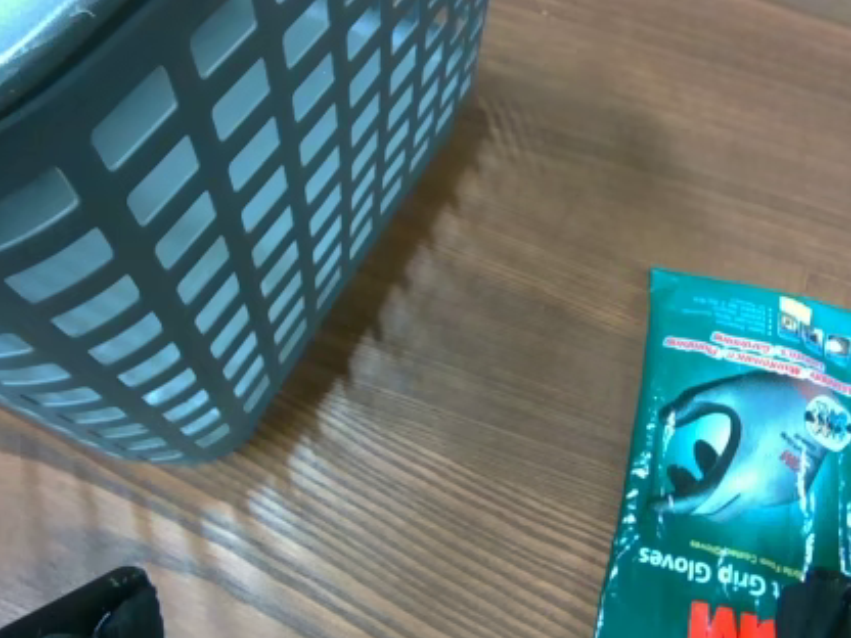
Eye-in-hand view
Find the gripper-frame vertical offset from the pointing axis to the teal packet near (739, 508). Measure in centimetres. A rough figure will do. down: 15 centimetres
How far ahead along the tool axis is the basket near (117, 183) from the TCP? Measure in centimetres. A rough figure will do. 10 centimetres
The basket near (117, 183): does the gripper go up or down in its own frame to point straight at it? up
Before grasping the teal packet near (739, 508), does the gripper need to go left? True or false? false
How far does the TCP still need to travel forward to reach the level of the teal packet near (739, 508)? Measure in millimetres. 214 millimetres
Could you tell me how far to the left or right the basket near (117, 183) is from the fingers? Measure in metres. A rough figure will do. left: 0.09 metres
